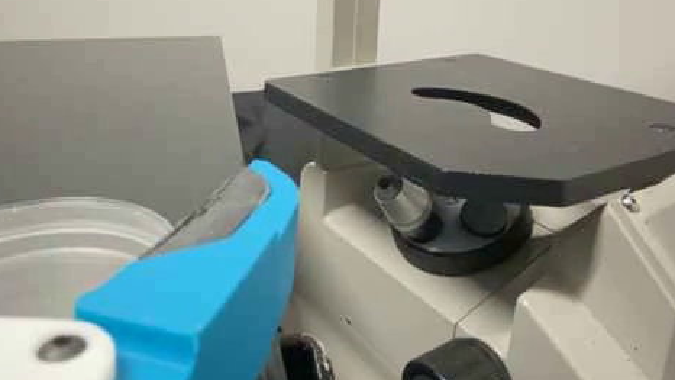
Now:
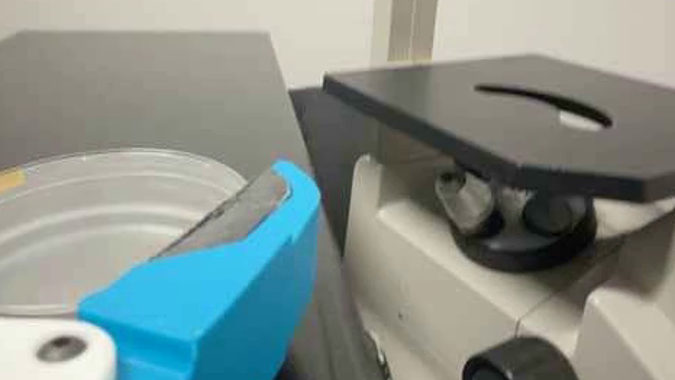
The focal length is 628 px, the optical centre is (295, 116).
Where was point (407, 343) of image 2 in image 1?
[355, 347]
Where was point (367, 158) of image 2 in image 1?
[312, 164]
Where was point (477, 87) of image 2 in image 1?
[413, 91]
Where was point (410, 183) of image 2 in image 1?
[352, 188]
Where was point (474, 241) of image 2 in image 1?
[414, 245]
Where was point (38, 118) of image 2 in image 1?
out of view
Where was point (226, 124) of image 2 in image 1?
[164, 135]
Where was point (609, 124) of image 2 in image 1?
[537, 125]
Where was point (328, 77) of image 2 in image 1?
[269, 85]
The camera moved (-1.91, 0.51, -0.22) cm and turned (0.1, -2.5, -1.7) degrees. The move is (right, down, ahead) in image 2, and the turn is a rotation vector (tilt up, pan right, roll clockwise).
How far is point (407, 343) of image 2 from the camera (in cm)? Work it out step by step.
Same point in image 1: (355, 347)
Lens distortion: small
With the camera's turn undone = (355, 347) rotated by (-0.1, 2.5, 1.7) degrees = (376, 351)
Parallax in x = 376 - 407 = -31 px
Pixels from centre = 376 - 295 = 81 px
Depth = (focal length * move right - pixels from centre * move ahead) / parallax = (628 * (-1.91) - 81 * (-0.22)) / (-31) = (-1199.48 - (-17.82)) / (-31) = -1181.66 / (-31) = 38.1 cm
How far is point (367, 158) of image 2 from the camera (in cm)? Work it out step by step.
Same point in image 1: (312, 164)
Lens distortion: small
With the camera's turn undone = (312, 164) rotated by (-0.1, 2.5, 1.7) degrees = (338, 166)
Parallax in x = 338 - 367 = -29 px
Pixels from centre = 338 - 295 = 43 px
Depth = (focal length * move right - pixels from centre * move ahead) / parallax = (628 * (-1.91) - 43 * (-0.22)) / (-29) = (-1199.48 - (-9.46)) / (-29) = -1190.02 / (-29) = 41.0 cm
